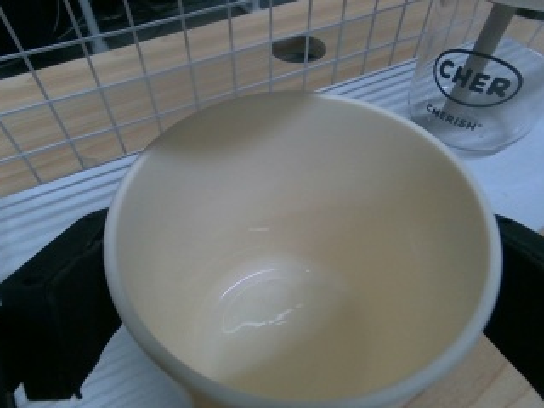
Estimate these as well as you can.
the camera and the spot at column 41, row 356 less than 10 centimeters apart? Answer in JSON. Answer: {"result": true}
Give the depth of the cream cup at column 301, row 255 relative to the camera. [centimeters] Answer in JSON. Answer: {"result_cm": 13.1}
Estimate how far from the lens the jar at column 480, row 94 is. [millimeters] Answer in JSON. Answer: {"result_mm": 187}
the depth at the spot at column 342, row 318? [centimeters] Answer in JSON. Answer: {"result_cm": 11.7}
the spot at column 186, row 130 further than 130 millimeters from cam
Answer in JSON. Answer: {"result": false}
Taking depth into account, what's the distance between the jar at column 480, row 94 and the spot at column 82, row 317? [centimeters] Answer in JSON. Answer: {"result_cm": 19.8}
